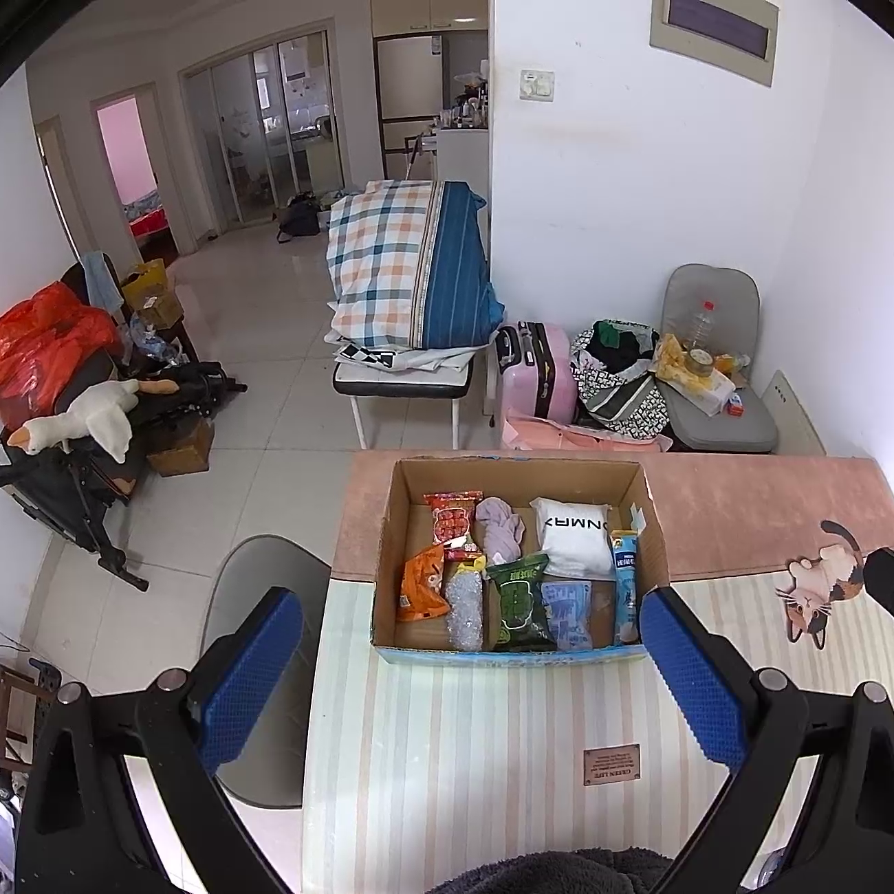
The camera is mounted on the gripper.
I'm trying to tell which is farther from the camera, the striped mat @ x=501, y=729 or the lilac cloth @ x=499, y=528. It would be the lilac cloth.
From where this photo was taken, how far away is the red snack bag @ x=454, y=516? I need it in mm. 575 mm from the camera.
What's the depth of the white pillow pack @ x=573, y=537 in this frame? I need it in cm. 53.1 cm from the camera.
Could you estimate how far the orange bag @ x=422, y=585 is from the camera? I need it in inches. Looks like 19.7 in.
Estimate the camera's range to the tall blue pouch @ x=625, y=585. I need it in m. Roughly 0.504 m.
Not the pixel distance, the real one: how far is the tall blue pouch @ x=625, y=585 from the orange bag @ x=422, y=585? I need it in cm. Roughly 25.9 cm.
